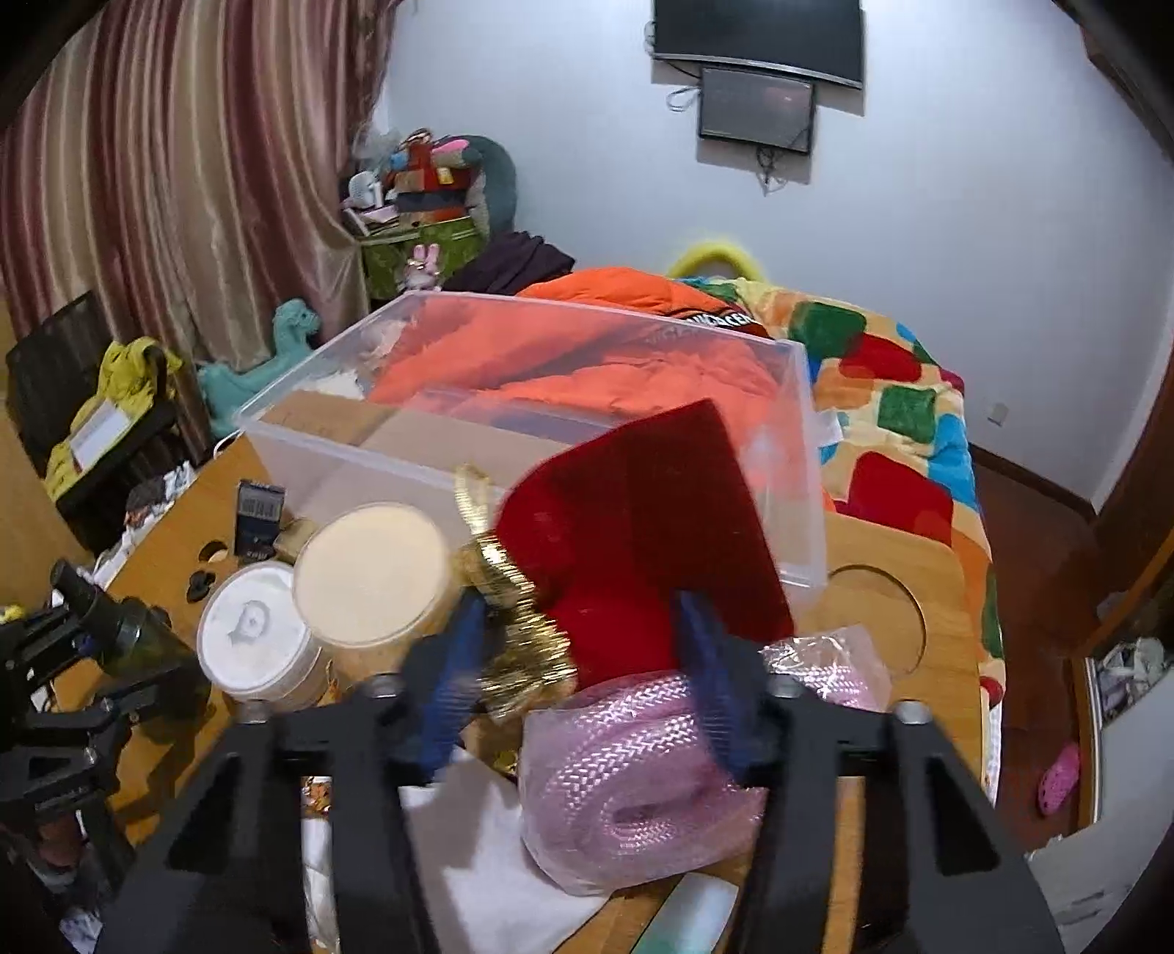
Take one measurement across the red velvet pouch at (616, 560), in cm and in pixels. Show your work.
Physical size ≈ 5.6 cm
Opposite edges: (537, 587), (757, 513)
Size in pixels = sqrt((757 - 537)^2 + (587 - 513)^2) = 232 px
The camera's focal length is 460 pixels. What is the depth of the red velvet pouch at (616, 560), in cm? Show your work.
Depth = focal length * physical size / size in pixels = 460 * 5.6 / 232 = 11.1 cm
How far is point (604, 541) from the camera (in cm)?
11.0
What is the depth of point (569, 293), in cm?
37.3
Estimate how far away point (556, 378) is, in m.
0.290
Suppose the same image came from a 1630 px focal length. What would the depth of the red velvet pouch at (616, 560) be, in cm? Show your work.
Depth = focal length * physical size / size in pixels = 1630 * 5.6 / 232 = 39.3 cm
